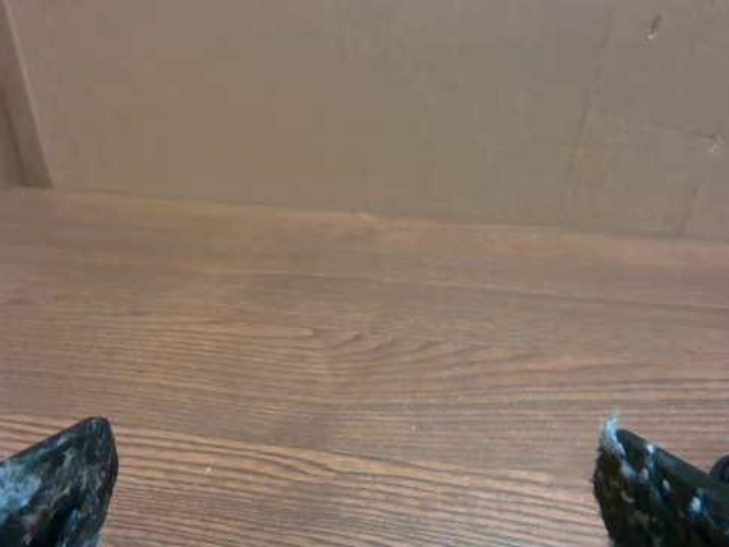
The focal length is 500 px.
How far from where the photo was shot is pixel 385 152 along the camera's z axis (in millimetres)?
593

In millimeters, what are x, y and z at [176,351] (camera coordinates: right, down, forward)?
(-146, 61, 382)

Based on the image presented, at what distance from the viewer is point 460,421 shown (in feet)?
1.075

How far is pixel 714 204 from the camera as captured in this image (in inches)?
22.64

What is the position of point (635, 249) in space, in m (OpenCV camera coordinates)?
(0.309, -0.027, 0.561)

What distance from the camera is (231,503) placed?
0.886 feet

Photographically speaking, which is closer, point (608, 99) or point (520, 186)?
point (608, 99)

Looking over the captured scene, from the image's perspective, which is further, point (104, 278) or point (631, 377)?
point (104, 278)

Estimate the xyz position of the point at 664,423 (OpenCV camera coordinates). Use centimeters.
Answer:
(20.2, 10.1, 33.0)

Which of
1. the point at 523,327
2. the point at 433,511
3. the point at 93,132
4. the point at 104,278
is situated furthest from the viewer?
the point at 93,132

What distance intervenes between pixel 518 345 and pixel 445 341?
5.9 centimetres

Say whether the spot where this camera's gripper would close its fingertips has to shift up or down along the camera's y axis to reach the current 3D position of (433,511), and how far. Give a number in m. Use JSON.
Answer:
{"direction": "down", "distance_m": 0.097}

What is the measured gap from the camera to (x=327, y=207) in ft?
2.084

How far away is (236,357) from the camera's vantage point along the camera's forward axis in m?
0.377

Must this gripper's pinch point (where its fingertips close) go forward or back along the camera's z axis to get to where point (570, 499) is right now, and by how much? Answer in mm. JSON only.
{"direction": "forward", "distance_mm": 183}

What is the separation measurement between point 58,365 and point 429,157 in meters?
0.432

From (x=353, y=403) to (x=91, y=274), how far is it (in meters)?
0.307

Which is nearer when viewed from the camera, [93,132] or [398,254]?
[398,254]

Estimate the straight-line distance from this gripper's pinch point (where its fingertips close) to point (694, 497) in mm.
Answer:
55

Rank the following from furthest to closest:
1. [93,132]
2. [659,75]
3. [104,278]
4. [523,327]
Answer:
1. [93,132]
2. [659,75]
3. [104,278]
4. [523,327]

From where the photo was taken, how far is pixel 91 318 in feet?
1.367

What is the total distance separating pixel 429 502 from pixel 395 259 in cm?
28.6

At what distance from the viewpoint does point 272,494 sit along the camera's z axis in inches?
10.85

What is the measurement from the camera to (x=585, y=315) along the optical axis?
1.446 ft

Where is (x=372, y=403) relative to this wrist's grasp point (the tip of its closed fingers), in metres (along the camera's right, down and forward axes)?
(0.007, 0.056, 0.245)

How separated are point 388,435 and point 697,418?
0.215 m

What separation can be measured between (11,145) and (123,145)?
0.162 meters
